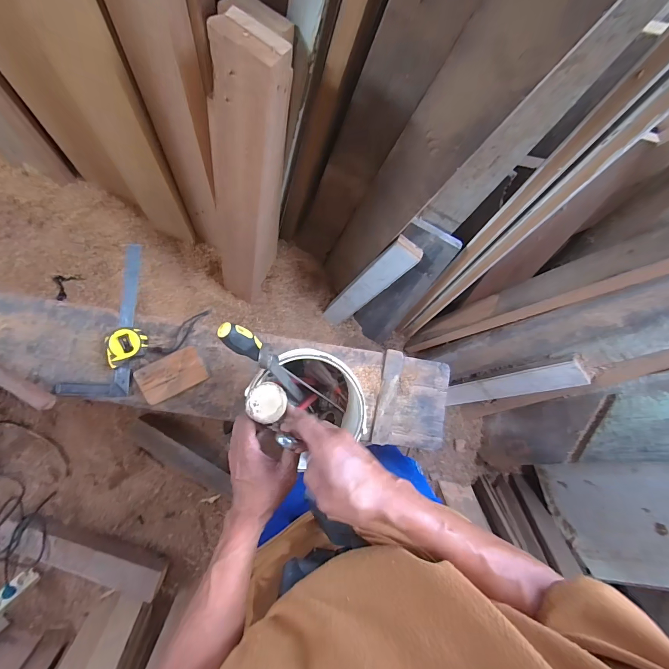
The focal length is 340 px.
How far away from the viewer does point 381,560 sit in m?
0.352

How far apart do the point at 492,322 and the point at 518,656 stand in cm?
78.3

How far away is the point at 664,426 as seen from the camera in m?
0.790

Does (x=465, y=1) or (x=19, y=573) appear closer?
(x=465, y=1)

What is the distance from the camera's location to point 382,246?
850 mm

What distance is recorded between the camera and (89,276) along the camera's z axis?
1.016m

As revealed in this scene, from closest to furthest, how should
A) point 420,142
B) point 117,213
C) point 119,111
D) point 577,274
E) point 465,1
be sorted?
point 465,1 < point 420,142 < point 119,111 < point 577,274 < point 117,213

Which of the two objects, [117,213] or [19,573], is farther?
[19,573]

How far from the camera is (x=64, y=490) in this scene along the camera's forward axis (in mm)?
1214

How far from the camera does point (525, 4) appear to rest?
0.374m

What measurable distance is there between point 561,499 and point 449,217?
3.416ft

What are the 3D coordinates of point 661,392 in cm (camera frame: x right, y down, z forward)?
(76.8, 13.7, 80.2)

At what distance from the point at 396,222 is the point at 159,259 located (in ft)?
2.419

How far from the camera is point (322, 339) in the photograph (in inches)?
47.95

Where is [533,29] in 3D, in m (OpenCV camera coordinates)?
(0.222, -0.339, 0.380)

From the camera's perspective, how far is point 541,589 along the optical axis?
31.6 centimetres

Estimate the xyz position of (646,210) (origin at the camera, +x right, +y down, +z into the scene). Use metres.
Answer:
(0.574, -0.229, 0.629)

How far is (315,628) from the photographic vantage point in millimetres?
301

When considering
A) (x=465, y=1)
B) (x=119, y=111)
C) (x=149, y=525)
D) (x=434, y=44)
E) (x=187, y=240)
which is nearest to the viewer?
(x=465, y=1)

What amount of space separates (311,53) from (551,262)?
27.88 inches

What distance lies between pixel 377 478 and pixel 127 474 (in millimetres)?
1272

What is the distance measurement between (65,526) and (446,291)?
146.8 centimetres

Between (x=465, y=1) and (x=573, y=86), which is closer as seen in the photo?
(x=465, y=1)
